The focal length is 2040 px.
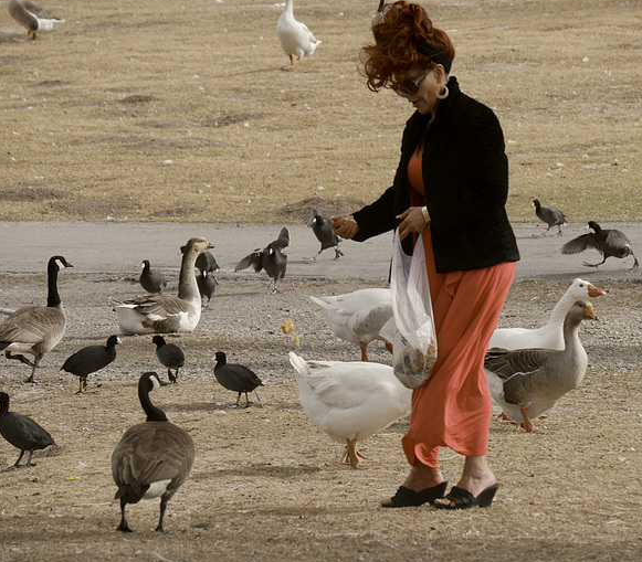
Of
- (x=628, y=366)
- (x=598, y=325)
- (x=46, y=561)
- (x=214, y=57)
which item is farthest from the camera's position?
(x=214, y=57)

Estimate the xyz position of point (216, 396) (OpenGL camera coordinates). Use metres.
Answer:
(-0.79, -0.87, -15.29)

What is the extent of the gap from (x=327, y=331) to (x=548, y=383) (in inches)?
263

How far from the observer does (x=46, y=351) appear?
54.8 ft

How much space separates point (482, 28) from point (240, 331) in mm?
53428

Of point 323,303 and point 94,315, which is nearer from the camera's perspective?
point 323,303

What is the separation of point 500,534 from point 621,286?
1406cm

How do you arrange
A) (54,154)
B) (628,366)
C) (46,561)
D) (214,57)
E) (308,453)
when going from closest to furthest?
(46,561) → (308,453) → (628,366) → (54,154) → (214,57)

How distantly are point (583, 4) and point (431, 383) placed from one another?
228 feet

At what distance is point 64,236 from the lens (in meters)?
32.0

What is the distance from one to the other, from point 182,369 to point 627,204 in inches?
744

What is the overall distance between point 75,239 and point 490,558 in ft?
77.6

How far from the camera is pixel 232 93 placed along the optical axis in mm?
58596

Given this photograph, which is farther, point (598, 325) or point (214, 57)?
point (214, 57)

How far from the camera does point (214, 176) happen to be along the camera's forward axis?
4245 centimetres

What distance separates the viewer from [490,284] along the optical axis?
941cm

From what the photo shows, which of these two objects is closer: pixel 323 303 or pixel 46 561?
pixel 46 561

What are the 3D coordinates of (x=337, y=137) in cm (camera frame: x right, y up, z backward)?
(40, 349, -4949)

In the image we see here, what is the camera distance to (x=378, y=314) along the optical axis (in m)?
15.9

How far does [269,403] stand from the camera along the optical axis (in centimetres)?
1482

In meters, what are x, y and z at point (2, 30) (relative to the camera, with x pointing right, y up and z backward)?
(-12.32, 9.71, -78.93)

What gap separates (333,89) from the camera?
58547mm

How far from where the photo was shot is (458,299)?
9442mm
